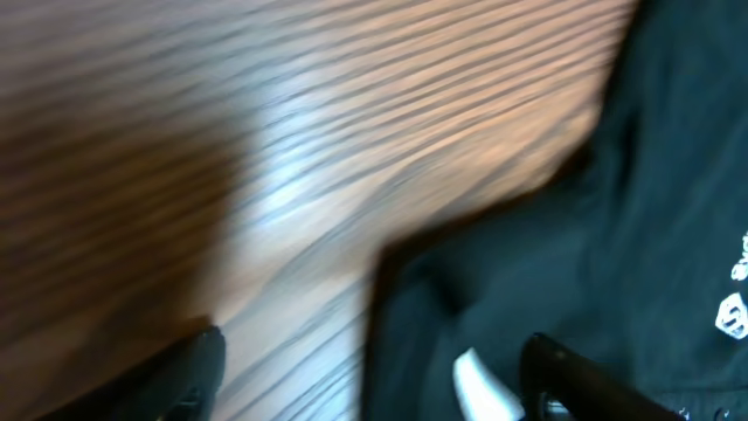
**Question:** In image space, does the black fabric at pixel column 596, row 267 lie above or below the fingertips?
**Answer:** Above.

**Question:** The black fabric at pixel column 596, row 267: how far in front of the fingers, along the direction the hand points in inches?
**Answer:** 2.5

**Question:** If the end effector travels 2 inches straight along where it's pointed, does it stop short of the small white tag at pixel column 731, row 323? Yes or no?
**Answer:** Yes.

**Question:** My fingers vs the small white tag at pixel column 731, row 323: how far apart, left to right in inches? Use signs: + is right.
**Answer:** +7.8

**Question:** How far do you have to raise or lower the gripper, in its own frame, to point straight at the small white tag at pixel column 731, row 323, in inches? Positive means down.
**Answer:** +3.0

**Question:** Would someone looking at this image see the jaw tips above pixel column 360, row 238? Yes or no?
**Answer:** No.

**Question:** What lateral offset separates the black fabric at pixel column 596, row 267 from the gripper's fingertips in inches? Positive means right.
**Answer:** +3.7

